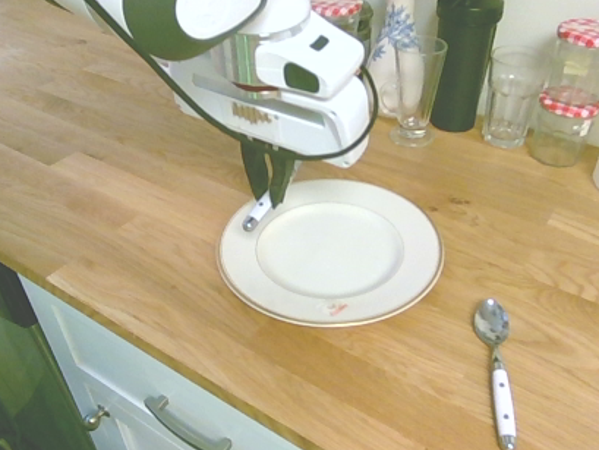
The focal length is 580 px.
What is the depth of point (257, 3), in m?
0.39
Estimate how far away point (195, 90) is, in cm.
55.0
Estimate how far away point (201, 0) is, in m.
0.36
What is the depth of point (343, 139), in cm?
49.3
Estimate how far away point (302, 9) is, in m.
0.45
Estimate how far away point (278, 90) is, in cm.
49.8
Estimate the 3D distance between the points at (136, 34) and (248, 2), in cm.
7.6
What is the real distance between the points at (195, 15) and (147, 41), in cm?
3.5
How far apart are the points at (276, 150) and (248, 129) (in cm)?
3.3
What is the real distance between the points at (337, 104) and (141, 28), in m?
0.17
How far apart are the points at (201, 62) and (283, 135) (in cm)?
9.8
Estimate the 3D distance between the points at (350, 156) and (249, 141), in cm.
11.7
